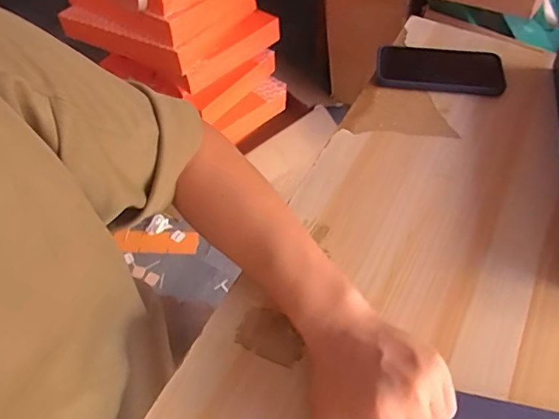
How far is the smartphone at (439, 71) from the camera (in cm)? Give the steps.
Edge pixels: (375, 66), (504, 76)
Real size parallel to the image plane ~ 17.3 cm
Apparent size = sqrt((504 - 375)**2 + (76 - 66)**2) = 129 px
Focal length ~ 500 px
Depth = focal length * real size / apparent size = 500 * 17.3 / 129 = 67.1 cm
